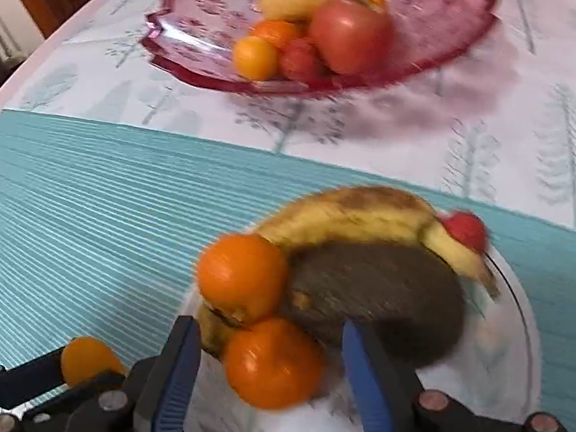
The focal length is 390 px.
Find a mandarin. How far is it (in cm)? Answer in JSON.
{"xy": [273, 362], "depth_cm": 15.8}
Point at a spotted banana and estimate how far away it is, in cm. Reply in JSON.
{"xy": [353, 216], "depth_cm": 18.9}
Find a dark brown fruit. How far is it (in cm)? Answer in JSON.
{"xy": [378, 295], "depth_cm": 14.6}
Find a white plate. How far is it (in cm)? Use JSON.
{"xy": [512, 359], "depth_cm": 16.5}
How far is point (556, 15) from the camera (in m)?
0.294
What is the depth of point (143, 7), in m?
0.452
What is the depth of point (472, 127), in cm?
24.2
